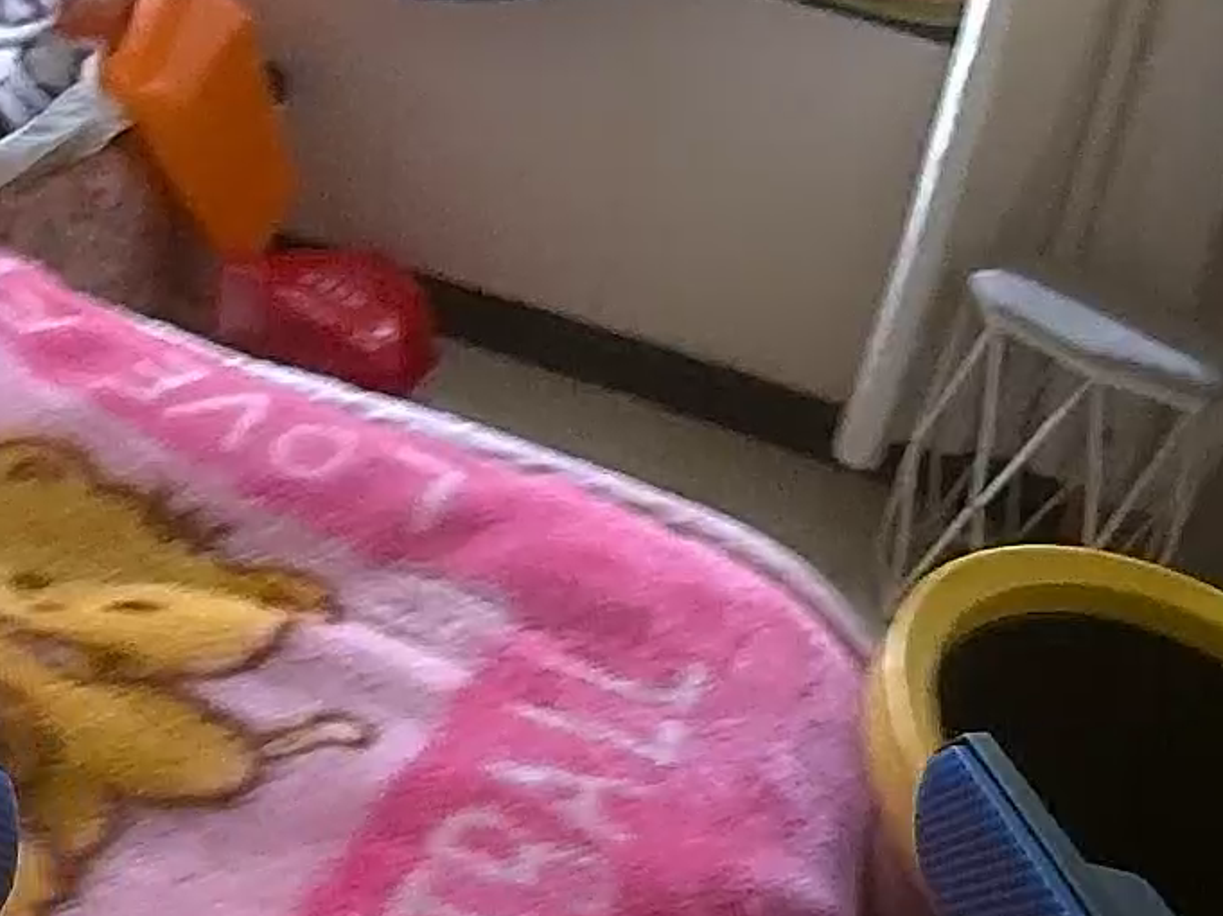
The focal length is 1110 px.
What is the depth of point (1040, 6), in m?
1.06
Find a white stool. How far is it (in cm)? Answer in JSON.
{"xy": [1105, 361], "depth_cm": 96.4}
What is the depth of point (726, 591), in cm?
39.9
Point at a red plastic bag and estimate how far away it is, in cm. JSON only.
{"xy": [327, 311], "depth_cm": 154.2}
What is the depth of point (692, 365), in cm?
163.5
